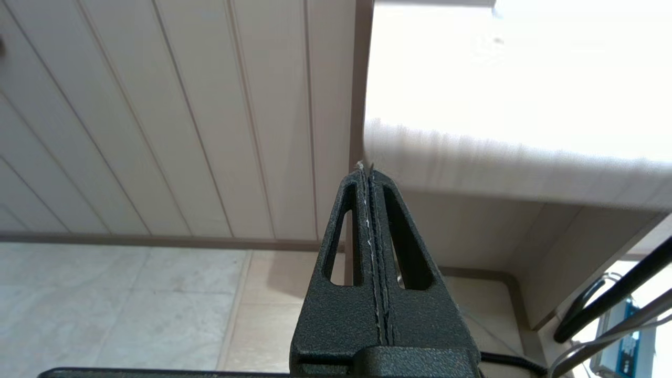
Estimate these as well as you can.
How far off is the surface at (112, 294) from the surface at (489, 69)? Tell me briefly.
Looks like 102.7 cm.
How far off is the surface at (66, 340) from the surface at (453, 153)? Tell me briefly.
Looks like 101.7 cm.
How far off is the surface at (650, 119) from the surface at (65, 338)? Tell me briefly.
Looks like 113.1 cm.
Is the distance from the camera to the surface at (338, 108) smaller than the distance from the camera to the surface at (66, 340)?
yes
